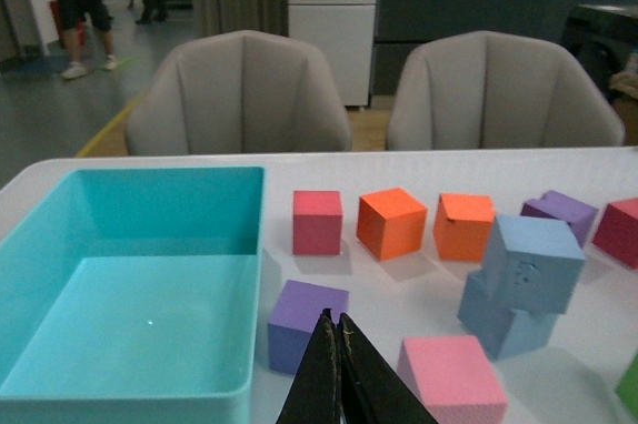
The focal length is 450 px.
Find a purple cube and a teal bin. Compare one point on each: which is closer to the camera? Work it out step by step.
Purple cube: at (298, 309), depth ≈ 38.3 cm
Teal bin: at (90, 351), depth ≈ 42.7 cm
Compare the depths: 38.3 < 42.7
Closer: purple cube
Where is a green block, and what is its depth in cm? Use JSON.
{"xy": [629, 383], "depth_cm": 36.4}
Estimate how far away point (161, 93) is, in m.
0.94
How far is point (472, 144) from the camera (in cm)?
101.1
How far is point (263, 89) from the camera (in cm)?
97.4
